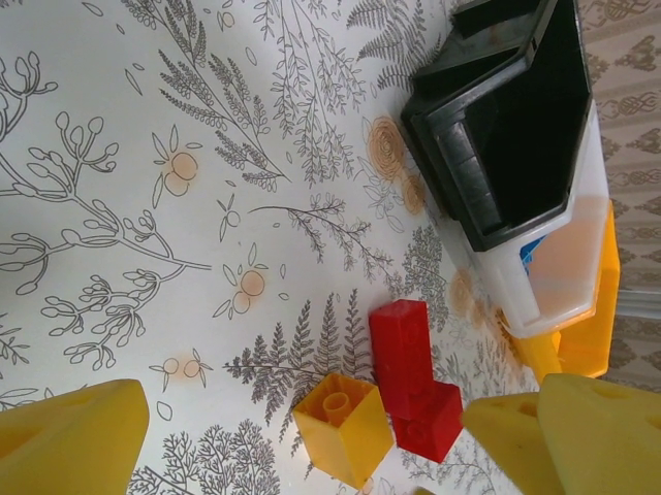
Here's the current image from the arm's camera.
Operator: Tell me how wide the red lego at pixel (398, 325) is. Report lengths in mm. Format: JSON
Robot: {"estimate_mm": 34}
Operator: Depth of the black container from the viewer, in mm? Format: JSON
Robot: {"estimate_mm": 376}
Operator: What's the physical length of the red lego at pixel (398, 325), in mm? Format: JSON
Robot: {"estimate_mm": 69}
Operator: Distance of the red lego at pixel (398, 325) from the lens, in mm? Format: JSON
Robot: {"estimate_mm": 225}
